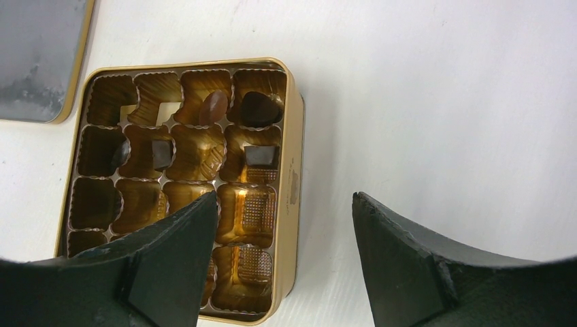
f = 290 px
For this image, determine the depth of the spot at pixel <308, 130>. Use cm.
~24.8 centimetres
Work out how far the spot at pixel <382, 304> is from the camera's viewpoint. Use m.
~0.102 metres
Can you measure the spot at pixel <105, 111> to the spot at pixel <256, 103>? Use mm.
~133 millimetres
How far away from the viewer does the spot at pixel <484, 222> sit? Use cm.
~20.7 centimetres
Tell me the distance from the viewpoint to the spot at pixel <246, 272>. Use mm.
~238 millimetres
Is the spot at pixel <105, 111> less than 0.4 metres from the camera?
Yes
